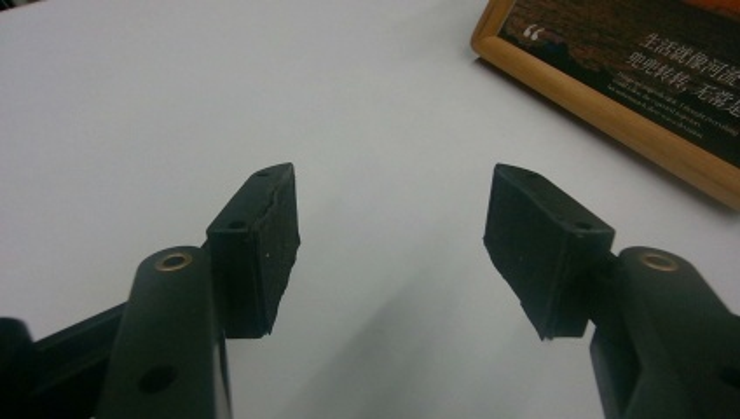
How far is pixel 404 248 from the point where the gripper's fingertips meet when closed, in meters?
0.05

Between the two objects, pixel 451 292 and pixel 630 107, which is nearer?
pixel 451 292

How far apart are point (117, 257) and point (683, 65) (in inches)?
10.37

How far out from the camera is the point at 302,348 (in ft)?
0.42

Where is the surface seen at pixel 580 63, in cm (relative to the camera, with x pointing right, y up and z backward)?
(11.5, 8.0, -20.6)

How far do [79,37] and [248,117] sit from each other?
0.554 ft

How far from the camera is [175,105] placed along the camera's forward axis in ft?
0.71

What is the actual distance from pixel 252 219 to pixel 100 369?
0.04m

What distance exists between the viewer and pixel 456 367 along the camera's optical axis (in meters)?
0.12

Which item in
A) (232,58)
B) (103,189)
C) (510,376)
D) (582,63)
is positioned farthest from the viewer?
(232,58)

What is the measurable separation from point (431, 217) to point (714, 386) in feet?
0.40

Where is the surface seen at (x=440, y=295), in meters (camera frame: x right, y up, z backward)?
(0.026, -0.032, -0.142)

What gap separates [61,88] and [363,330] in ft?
0.78

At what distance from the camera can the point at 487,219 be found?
105 millimetres

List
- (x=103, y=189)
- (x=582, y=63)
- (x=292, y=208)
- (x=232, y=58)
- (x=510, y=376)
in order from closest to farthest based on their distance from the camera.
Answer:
1. (x=292, y=208)
2. (x=510, y=376)
3. (x=103, y=189)
4. (x=582, y=63)
5. (x=232, y=58)

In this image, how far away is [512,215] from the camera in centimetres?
9.1

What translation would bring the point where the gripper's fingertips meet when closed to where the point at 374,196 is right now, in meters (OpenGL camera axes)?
(-0.003, 0.002, -0.067)

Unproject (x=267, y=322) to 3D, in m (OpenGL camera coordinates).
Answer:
(-0.021, -0.023, -0.079)

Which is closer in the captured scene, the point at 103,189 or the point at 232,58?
the point at 103,189

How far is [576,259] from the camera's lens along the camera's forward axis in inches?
2.88

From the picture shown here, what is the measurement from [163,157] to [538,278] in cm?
18.1

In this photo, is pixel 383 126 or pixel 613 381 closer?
pixel 613 381

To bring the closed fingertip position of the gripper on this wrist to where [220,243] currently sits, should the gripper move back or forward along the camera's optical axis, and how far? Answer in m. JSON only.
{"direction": "back", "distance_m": 0.035}

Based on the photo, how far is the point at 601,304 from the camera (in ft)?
0.23

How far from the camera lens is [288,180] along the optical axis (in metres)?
0.10

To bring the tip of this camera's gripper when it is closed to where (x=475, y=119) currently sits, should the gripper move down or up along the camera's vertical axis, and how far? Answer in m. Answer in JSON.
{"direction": "up", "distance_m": 0.047}

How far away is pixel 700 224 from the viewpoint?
168mm
